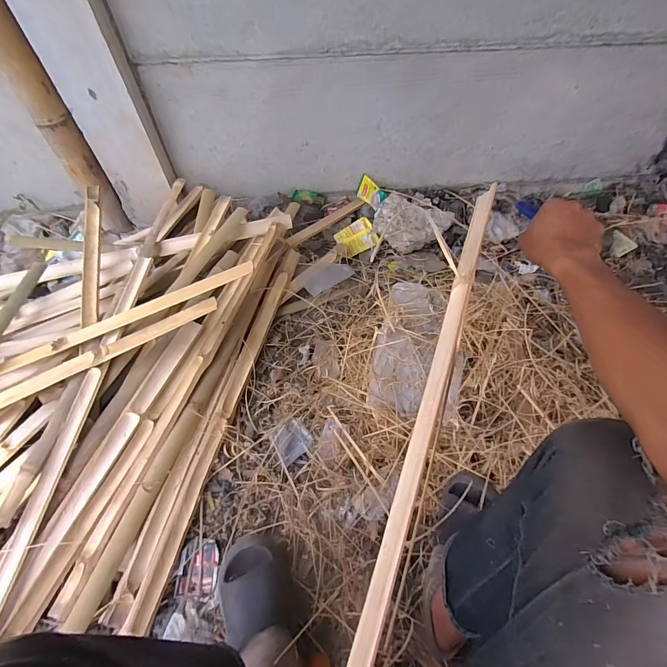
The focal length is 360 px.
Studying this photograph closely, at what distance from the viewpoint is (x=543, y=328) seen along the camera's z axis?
905 mm

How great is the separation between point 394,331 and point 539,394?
0.33 metres

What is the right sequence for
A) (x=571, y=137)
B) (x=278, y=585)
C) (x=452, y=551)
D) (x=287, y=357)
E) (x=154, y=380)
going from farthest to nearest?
(x=571, y=137)
(x=287, y=357)
(x=154, y=380)
(x=278, y=585)
(x=452, y=551)

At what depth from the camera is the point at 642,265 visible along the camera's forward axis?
3.502 ft

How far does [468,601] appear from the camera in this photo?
495 millimetres

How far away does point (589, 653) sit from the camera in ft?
0.96

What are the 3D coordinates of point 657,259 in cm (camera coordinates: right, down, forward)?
(98.8, -22.4, 108.2)

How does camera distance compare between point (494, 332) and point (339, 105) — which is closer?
point (494, 332)

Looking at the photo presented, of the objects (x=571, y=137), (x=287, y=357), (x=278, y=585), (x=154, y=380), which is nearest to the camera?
(x=278, y=585)

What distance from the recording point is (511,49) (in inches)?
35.22

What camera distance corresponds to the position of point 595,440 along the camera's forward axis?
12.64 inches

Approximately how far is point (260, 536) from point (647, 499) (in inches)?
24.25

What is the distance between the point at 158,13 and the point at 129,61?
13.4cm

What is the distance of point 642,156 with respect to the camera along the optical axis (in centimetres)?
113.6

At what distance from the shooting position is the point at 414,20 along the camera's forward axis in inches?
32.74

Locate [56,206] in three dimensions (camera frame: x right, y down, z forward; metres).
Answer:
(-0.882, -0.404, 1.132)

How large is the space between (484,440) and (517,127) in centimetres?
91.5

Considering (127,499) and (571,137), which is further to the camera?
(571,137)

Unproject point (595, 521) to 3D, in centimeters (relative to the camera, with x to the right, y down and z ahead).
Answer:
(22.2, 16.0, 30.2)

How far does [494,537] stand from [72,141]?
125.5cm

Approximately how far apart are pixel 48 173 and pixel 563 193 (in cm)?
164.2

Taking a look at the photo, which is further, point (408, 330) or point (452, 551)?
point (408, 330)

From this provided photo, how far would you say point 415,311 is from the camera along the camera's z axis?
0.86 m
